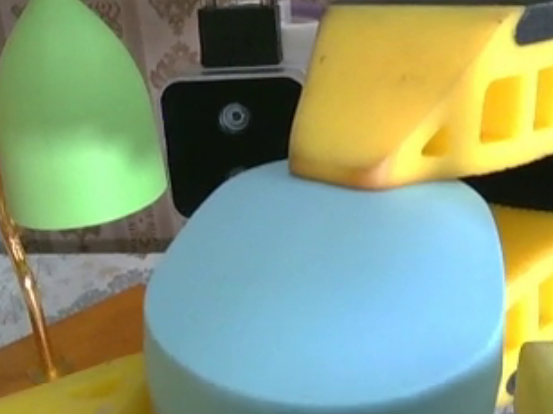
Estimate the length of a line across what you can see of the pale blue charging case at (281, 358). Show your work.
True size ≈ 3.6 cm
Endpoints: (144, 354), (499, 366)
Size in pixels = √((499 - 144)² + (366 - 354)²) = 355 px
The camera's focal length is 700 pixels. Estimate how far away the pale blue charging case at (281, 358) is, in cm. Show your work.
Distance = focal length × true size / size in pixels = 700 × 3.6 / 355 = 7.1 cm
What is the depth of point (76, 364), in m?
0.491
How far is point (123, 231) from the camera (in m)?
0.746
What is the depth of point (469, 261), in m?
0.081
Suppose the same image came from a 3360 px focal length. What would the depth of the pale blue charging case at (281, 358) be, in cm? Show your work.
Distance = focal length × true size / size in pixels = 3360 × 3.6 / 355 = 34.1 cm
